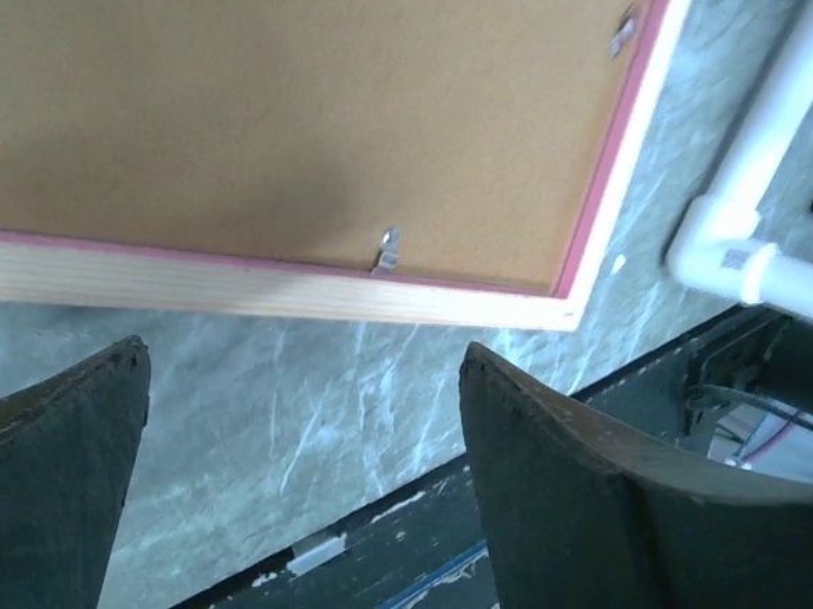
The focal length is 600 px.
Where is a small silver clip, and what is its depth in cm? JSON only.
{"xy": [388, 248], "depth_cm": 22.0}
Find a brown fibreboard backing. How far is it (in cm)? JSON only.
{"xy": [249, 100], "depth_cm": 17.9}
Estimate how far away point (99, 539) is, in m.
0.118
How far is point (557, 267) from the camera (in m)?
0.277
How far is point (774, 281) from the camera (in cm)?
29.7
